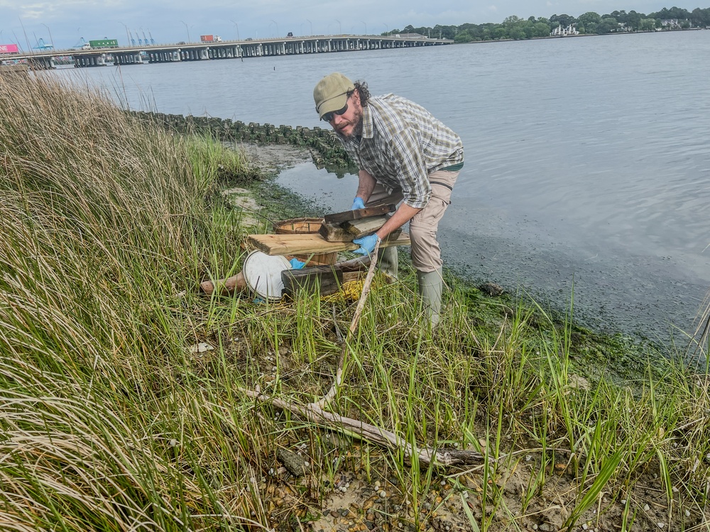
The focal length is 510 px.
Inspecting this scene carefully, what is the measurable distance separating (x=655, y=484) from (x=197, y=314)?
3113 mm

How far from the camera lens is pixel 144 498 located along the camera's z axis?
6.68ft

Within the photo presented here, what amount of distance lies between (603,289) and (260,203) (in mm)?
5343

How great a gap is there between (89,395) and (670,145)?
13.3m

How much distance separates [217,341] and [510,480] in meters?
2.13

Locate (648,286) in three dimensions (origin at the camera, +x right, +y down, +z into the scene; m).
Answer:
(3.18, 0.22, 5.49)

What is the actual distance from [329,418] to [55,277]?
5.65 ft

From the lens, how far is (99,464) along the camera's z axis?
1.92 metres

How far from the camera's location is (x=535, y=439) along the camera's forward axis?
2.93m

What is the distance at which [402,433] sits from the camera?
2.67 m

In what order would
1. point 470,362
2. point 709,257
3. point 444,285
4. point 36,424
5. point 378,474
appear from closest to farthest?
point 36,424, point 378,474, point 470,362, point 444,285, point 709,257

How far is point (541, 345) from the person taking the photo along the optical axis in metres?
3.72

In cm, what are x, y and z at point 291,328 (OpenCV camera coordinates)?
(-47, 46, 376)

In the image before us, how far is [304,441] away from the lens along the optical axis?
261 cm

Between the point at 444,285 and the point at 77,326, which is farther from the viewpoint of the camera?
the point at 444,285

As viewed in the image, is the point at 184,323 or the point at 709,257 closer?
the point at 184,323

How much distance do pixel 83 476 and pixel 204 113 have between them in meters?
19.2

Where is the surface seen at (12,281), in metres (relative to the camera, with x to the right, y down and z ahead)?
(-1.76, 0.08, 2.61)

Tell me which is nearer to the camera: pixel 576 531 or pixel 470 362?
pixel 576 531

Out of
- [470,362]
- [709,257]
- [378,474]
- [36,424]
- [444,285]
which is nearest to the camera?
[36,424]

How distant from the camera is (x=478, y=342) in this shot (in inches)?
143

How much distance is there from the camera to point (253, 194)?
9.09 m

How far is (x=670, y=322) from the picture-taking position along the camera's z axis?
4730 mm
